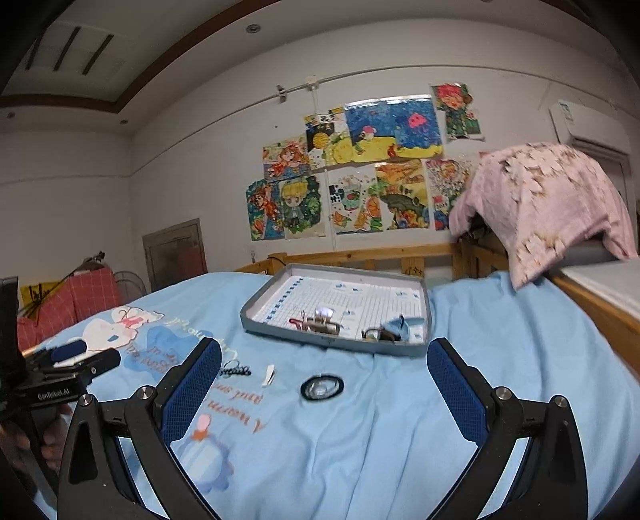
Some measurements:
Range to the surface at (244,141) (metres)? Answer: 1.395
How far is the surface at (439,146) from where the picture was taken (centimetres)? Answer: 104.8
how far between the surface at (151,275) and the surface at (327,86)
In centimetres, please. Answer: 221.6
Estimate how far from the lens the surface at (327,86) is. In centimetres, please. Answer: 115.5
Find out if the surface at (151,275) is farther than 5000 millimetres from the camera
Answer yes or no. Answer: no
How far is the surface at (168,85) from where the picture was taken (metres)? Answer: 1.289
